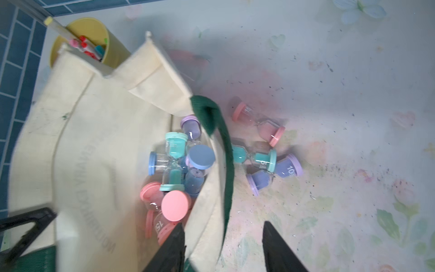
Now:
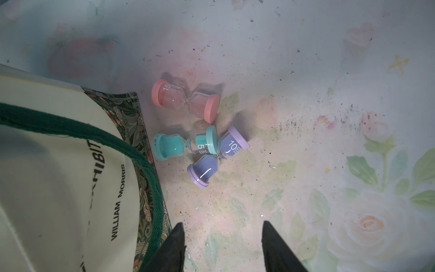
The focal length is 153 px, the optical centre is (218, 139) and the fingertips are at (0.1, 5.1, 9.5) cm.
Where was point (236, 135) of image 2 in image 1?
[295, 163]
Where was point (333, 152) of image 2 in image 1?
[366, 201]
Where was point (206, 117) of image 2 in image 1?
[272, 141]
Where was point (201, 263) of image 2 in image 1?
[230, 261]
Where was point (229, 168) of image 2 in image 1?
[275, 187]
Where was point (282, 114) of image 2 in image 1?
[330, 158]
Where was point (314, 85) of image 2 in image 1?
[360, 144]
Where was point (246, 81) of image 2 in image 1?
[306, 124]
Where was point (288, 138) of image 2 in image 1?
[331, 178]
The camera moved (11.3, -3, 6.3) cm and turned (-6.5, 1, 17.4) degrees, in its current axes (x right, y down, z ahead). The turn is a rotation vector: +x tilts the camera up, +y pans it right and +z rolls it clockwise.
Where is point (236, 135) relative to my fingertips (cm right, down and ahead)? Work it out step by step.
Same point in image 1: (295, 163)
Lens distortion: small
Corrected for the turn = (295, 163) rotated by (6.5, -1, -17.4) degrees = (293, 122)
Shift in x = 293 - 236 = 57 px
Pixels from centre = 293 - 218 = 75 px
Depth = (focal length * move right - pixels from centre * move ahead) / shift = (153 * 11.3 - 75 * 6.3) / 57 = (1728.9 - 472.5) / 57 = 1256.4 / 57 = 22.0 cm
Right of the camera: about 2.6 cm
Down from the camera: about -0.4 cm
Offset = (right, down, depth) - fingertips = (2.6, -0.4, 22.0) - (0.1, 5.1, 9.5) = (2.5, -5.5, 12.5) cm
If I closed now, would that point be between the fingertips? no
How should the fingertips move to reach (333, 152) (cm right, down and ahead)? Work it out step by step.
Same point in image 1: (366, 201)
Lens distortion: small
Corrected for the turn = (366, 201) rotated by (6.5, -1, -17.4) degrees = (367, 137)
Shift in x = 367 - 333 = 34 px
Pixels from centre = 367 - 218 = 149 px
Depth = (focal length * move right - pixels from centre * move ahead) / shift = (153 * 11.3 - 149 * 6.3) / 34 = (1728.9 - 938.7) / 34 = 790.2 / 34 = 23.2 cm
Right of the camera = (x - centre x) * depth / focal length = (333 - 218) * 23.2 / 153 = 17.4 cm
Down from the camera = (y - centre y) * depth / focal length = (152 - 139) * 23.2 / 153 = 2.0 cm
Offset = (right, down, depth) - fingertips = (17.4, 2.0, 23.2) - (0.1, 5.1, 9.5) = (17.3, -3.1, 13.7) cm
If I closed now, would that point be between the fingertips? no
